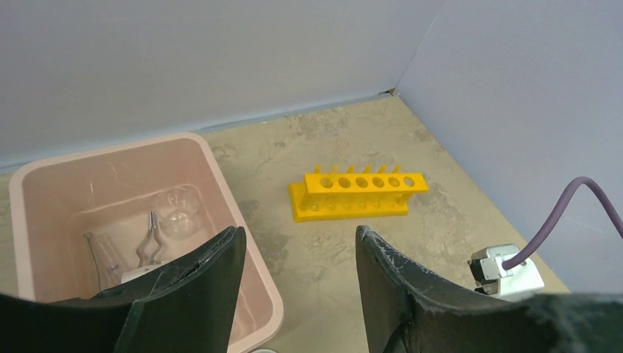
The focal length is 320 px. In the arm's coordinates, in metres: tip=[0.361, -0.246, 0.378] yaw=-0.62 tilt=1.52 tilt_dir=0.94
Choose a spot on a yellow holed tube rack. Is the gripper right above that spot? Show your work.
Yellow holed tube rack: at (336, 195)
Spot straight below the gripper: (253, 339)
Offset right in the image ≈ 0.111 m
Offset up in the image ≈ 0.235 m
Image right, in the arm's axes = (cos(yaw), sin(yaw)) = (cos(-0.62), sin(-0.62)) = (0.814, -0.581)
Image up, in the arm's axes = (-sin(yaw), cos(yaw)) = (0.581, 0.814)
Move = offset right × image right + offset up × image up = 0.111 × (0.814, -0.581) + 0.235 × (0.581, 0.814) = (0.227, 0.127) m
Target = tip + move = (0.361, -0.246) + (0.227, 0.127) = (0.588, -0.119) m
Distance to move = √(0.227² + 0.127²) = 0.260 m
Lined up (within 0.02 m)? 0.260 ≥ 0.02, so no
